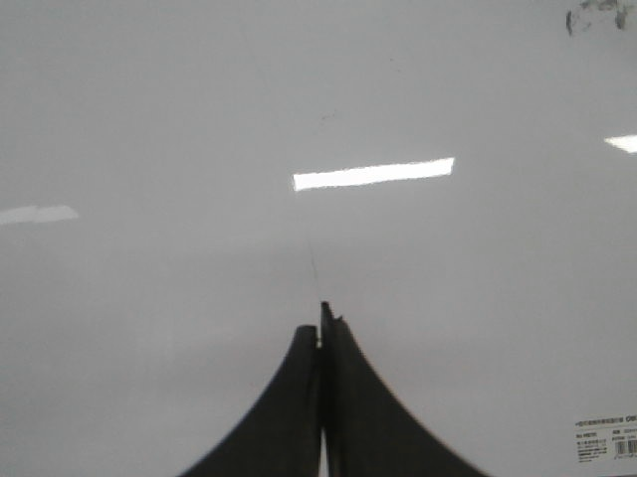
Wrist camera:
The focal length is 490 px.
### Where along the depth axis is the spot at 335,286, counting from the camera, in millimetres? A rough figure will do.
305

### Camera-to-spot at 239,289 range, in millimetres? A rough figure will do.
311

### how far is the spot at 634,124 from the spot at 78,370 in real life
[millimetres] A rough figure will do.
381

